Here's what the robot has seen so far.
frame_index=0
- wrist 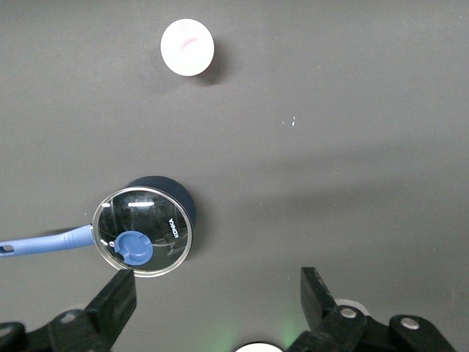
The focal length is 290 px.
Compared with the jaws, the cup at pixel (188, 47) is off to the left.
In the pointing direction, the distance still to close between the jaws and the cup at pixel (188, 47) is 0.27 m.
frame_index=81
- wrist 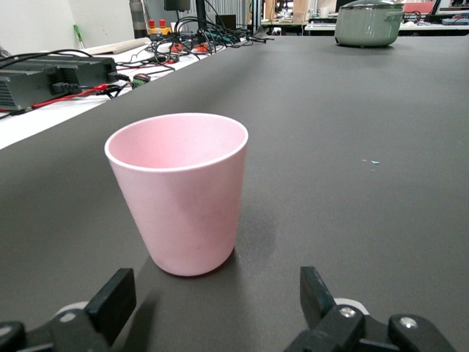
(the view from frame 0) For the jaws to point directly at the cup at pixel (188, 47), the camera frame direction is up.
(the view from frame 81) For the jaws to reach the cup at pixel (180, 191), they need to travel 0.02 m to the left, 0.06 m up and 0.03 m back.
